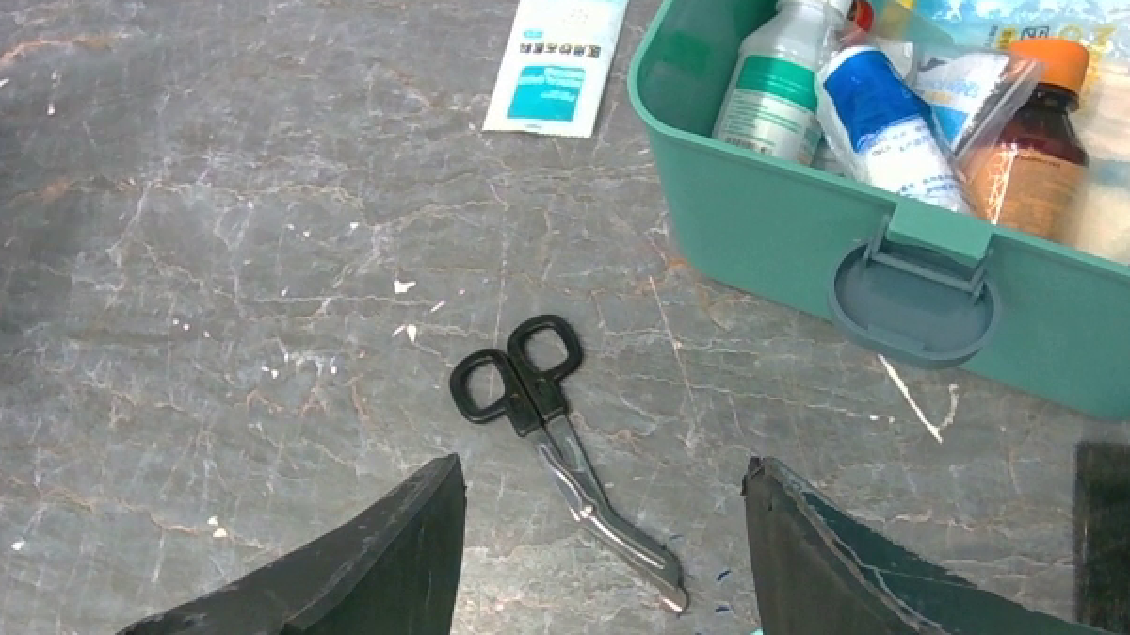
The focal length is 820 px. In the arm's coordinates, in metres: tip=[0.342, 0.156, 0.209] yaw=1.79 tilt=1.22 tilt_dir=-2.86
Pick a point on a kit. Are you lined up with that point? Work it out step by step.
Kit: at (759, 210)
Spot straight below the gripper: (690, 575)
Error right in the image ≈ 0.035 m
Error up in the image ≈ 0.110 m
Image right, in the arm's axes = (cos(yaw), sin(yaw)) = (cos(1.79), sin(1.79)) = (-0.217, 0.976)
Image up, in the arm's axes = (-sin(yaw), cos(yaw)) = (-0.976, -0.217)
Move = error right * image right + error up * image up = 0.035 * (-0.217, 0.976) + 0.110 * (-0.976, -0.217) = (-0.115, 0.010) m
Goal = tip + move = (0.342, 0.156) + (-0.115, 0.010) = (0.227, 0.166) m
Length of the move = sqrt((-0.115)^2 + 0.010^2) = 0.115 m
Lined up (within 0.02 m)? 0.115 >= 0.02, so no
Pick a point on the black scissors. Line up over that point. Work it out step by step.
Black scissors: at (562, 426)
Spot straight below the gripper: (690, 575)
Error right in the image ≈ -0.054 m
Error up in the image ≈ 0.064 m
Image right, in the arm's axes = (cos(yaw), sin(yaw)) = (cos(1.79), sin(1.79)) = (-0.217, 0.976)
Image up, in the arm's axes = (-sin(yaw), cos(yaw)) = (-0.976, -0.217)
Move = error right * image right + error up * image up = -0.054 * (-0.217, 0.976) + 0.064 * (-0.976, -0.217) = (-0.051, -0.067) m
Goal = tip + move = (0.342, 0.156) + (-0.051, -0.067) = (0.291, 0.089) m
Length of the move = sqrt((-0.051)^2 + (-0.067)^2) = 0.084 m
Lined up before the move (within 0.02 m)? 0.084 >= 0.02, so no
